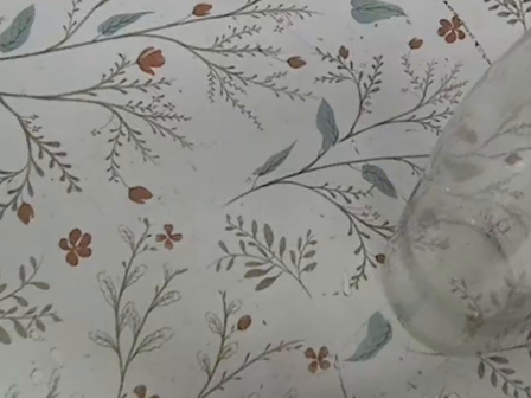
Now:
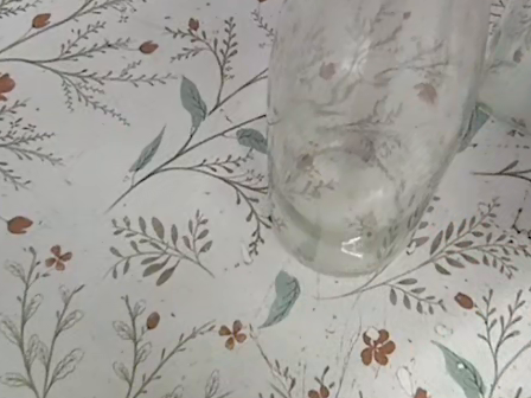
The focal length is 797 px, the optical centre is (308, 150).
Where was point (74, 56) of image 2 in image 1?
[225, 50]
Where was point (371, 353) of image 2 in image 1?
out of view
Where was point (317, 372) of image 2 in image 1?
out of view
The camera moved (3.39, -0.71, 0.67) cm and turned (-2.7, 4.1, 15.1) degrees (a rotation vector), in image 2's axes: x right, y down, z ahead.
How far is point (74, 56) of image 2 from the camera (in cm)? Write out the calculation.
Same point in image 1: (225, 50)
Lens distortion: small, but non-square pixels can throw off triangulation
Depth by eye ≈ 42.4 cm
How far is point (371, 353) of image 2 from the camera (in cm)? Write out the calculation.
Same point in image 1: out of view, so can't triangulate
Depth by eye ≈ 37.1 cm
